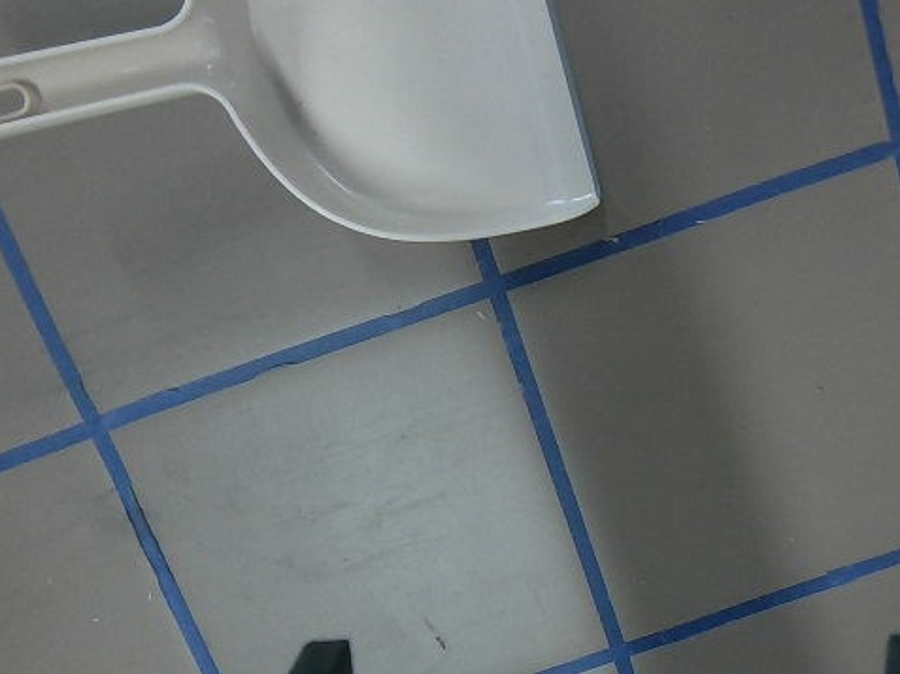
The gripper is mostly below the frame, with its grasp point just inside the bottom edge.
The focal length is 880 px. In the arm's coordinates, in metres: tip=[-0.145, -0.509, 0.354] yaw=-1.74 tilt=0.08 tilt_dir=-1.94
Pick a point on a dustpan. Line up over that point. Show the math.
Dustpan: at (408, 114)
Spot straight below the gripper: (542, 361)
Error right in the image ≈ -0.069 m
Error up in the image ≈ 0.135 m
Image right, in the arm's axes = (cos(yaw), sin(yaw)) = (cos(-1.74), sin(-1.74)) = (-0.168, -0.986)
Image up, in the arm's axes = (-sin(yaw), cos(yaw)) = (0.986, -0.168)
Move = error right · image right + error up · image up = -0.069 · (-0.168, -0.986) + 0.135 · (0.986, -0.168) = (0.145, 0.045) m
New position = tip + move = (-0.145, -0.509) + (0.145, 0.045) = (0.000, -0.464) m
Distance to move = √(0.145² + 0.045²) = 0.152 m
Already lined up (within 0.02 m)? 0.152 ≥ 0.02, so no
